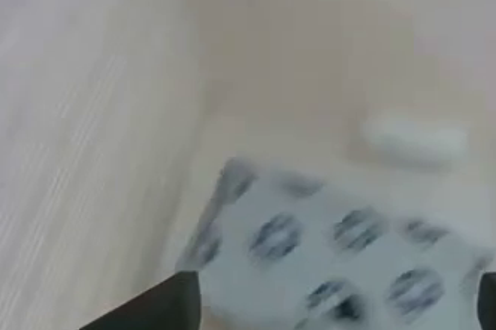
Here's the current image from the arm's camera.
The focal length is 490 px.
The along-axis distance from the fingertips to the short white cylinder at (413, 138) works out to 26.2 cm.
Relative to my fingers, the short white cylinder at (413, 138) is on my right.
